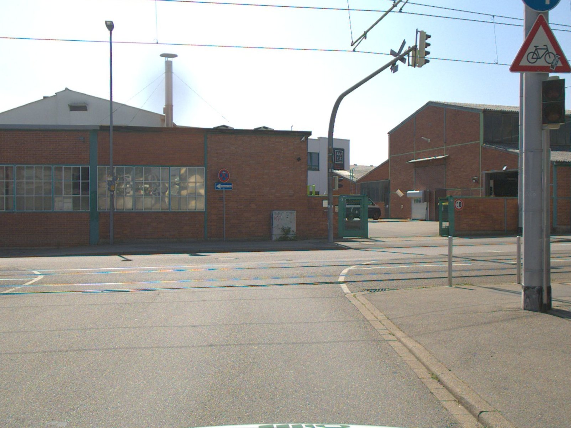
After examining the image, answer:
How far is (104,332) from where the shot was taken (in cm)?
657

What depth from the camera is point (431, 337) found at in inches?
258

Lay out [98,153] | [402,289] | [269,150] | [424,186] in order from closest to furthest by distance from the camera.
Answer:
[402,289] → [98,153] → [269,150] → [424,186]

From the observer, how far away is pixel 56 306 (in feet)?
27.5

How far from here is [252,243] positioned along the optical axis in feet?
80.9

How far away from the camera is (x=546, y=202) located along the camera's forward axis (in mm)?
33388

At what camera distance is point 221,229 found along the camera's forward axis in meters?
27.3

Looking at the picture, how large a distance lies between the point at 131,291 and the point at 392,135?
42.8 meters

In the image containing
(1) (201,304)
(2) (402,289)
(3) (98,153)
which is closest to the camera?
(1) (201,304)

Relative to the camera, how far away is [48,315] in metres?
7.73

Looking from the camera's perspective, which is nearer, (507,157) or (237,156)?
(237,156)

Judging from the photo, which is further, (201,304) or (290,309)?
(201,304)

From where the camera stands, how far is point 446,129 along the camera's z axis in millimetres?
43040

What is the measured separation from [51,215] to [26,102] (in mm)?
19603

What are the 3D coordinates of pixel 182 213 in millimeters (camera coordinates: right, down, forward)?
(-4835, -25, 26864)

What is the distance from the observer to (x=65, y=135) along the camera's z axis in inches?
1013

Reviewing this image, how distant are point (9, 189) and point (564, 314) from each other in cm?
2457

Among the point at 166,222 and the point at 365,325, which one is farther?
the point at 166,222

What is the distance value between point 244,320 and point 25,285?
17.5ft

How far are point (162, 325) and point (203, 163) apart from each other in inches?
808

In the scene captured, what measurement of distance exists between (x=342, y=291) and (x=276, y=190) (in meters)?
18.1

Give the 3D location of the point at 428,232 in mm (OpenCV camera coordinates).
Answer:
(8002, 961, 32459)

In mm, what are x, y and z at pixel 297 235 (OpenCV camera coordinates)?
(600, 1022, 28228)
